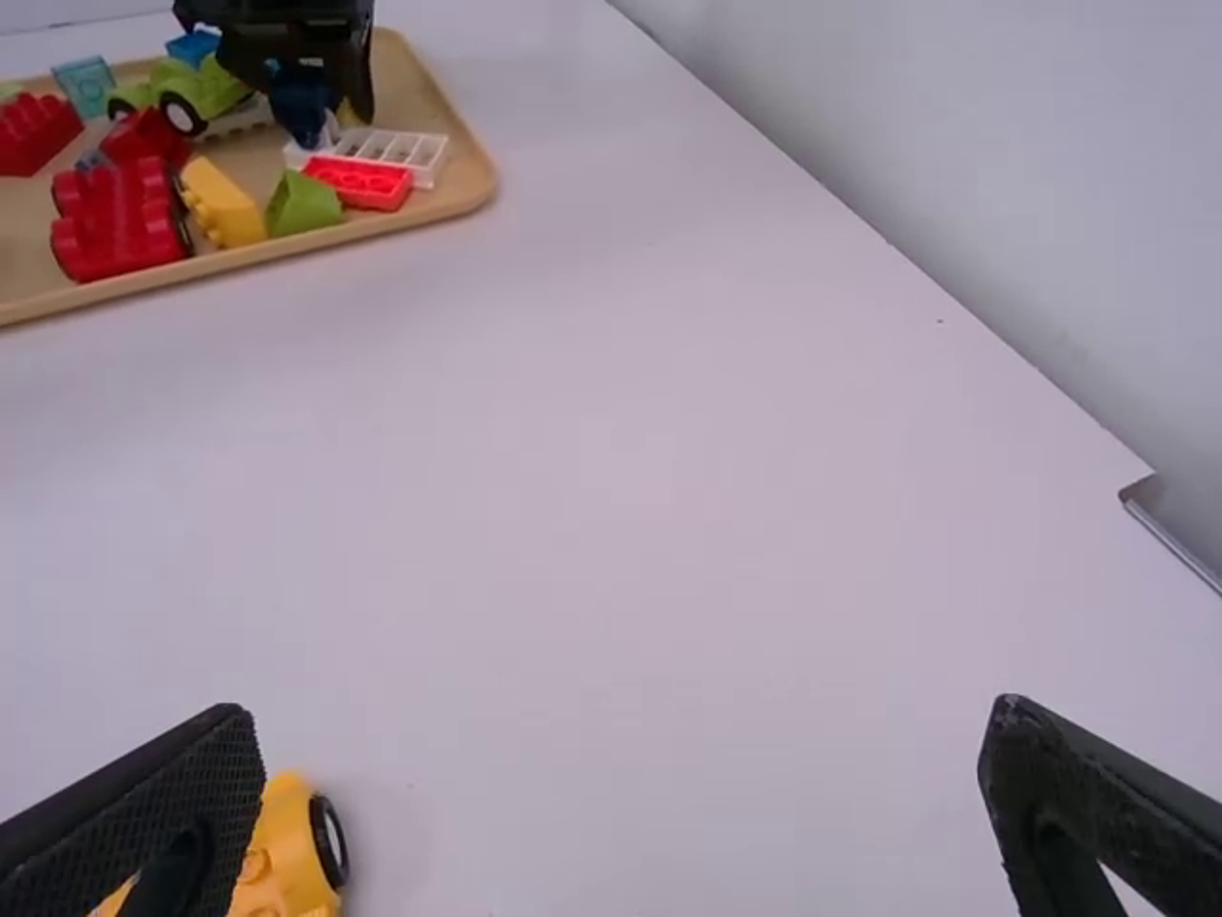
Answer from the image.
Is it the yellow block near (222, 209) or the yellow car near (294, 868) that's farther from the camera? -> The yellow block
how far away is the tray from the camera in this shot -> About 15.6 inches
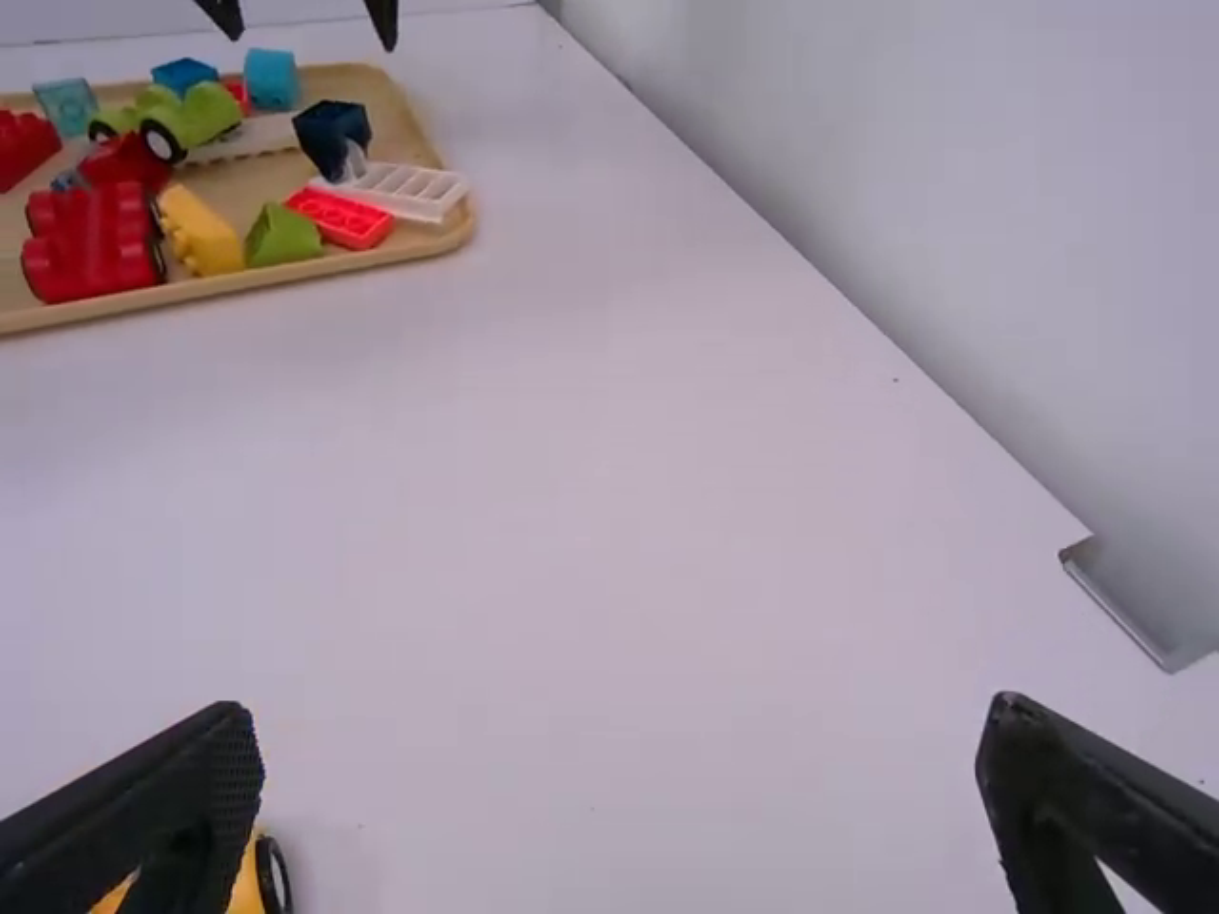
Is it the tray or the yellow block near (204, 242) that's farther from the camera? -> The tray
